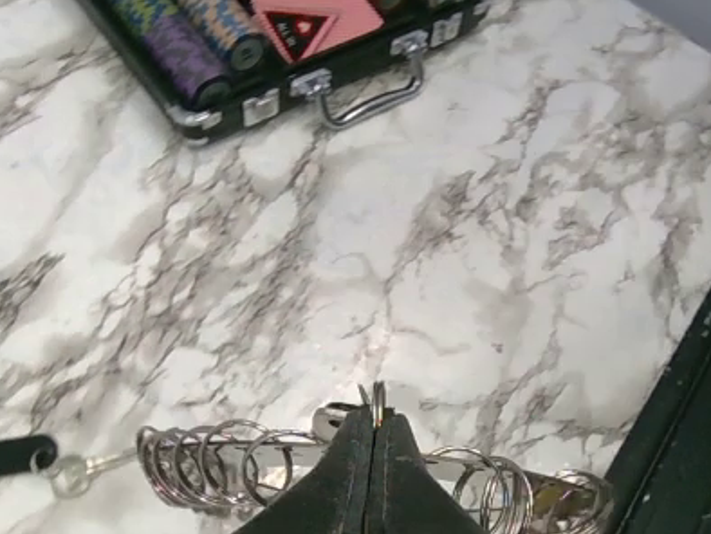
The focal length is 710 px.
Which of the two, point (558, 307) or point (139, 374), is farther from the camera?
point (558, 307)

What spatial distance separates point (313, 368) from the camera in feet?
1.53

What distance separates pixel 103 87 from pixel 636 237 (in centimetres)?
43.0

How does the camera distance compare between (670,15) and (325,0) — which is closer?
(325,0)

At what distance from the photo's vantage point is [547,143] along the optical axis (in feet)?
1.96

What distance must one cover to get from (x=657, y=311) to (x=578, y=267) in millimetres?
69

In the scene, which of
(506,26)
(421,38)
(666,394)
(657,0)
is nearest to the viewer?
(666,394)

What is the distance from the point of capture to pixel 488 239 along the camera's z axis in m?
0.54

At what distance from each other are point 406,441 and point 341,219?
41.2 cm

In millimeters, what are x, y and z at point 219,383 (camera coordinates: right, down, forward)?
(-86, 75, 452)

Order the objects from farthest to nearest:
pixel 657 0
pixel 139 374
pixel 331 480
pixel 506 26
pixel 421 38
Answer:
pixel 657 0 → pixel 506 26 → pixel 421 38 → pixel 139 374 → pixel 331 480

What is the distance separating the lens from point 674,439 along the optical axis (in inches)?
18.61

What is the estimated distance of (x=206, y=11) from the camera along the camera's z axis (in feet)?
1.83

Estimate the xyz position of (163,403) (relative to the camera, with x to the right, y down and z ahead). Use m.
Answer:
(-0.119, 0.085, 0.442)

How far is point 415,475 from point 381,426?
0.103ft

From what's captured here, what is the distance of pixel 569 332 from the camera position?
505 mm

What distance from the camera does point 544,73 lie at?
640 mm

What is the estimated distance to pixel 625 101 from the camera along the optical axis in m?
0.64

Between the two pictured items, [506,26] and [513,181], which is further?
[506,26]

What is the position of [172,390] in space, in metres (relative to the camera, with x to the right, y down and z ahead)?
(-0.114, 0.078, 0.447)

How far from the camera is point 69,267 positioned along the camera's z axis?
1.579ft

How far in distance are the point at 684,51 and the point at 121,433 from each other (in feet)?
2.01

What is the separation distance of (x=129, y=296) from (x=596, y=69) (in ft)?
1.50
